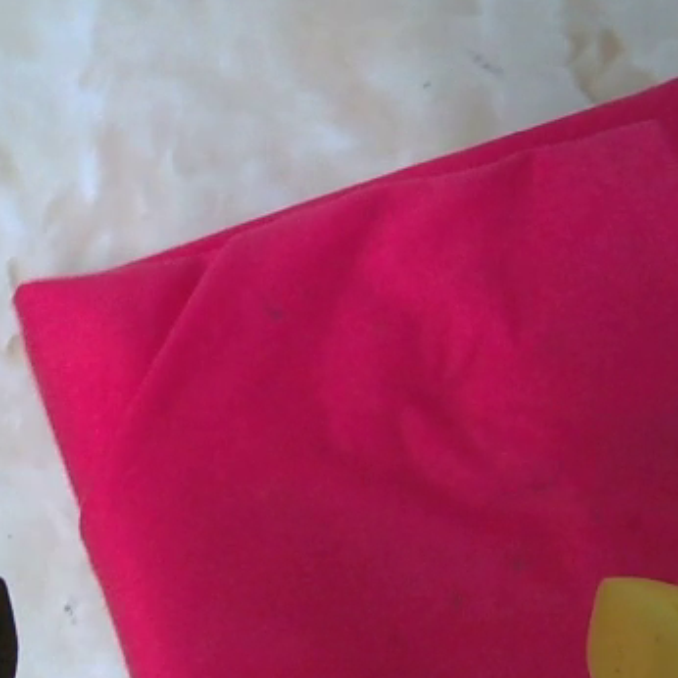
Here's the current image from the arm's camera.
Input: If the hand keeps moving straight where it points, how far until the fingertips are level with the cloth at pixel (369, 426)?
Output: 99 mm
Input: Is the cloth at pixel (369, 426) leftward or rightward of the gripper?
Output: Right
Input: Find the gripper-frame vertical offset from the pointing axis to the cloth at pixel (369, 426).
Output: Down: 37 mm
